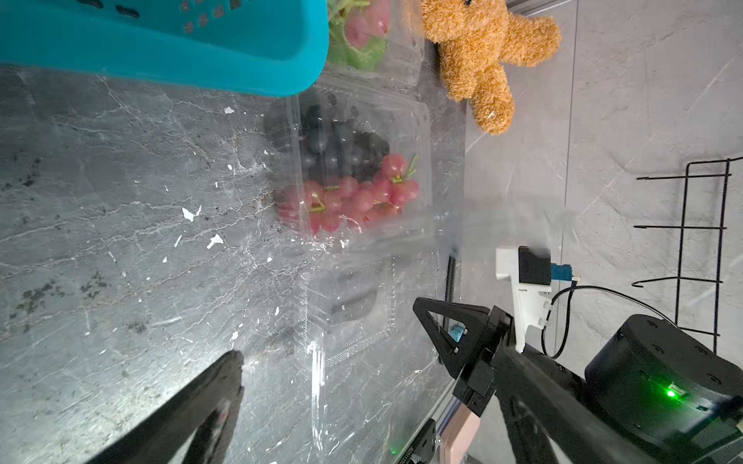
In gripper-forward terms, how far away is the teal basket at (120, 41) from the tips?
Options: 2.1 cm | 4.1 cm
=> 2.1 cm
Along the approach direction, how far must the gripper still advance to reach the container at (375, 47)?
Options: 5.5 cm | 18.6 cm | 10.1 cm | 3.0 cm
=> 18.6 cm
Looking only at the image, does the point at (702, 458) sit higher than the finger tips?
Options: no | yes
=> no
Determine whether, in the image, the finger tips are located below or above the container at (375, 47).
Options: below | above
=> below
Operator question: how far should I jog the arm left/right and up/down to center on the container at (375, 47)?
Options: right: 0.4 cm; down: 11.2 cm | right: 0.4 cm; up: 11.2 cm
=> right: 0.4 cm; up: 11.2 cm
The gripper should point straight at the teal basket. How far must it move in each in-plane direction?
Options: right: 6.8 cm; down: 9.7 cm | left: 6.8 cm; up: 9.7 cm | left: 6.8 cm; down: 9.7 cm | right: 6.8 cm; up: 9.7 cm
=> left: 6.8 cm; up: 9.7 cm
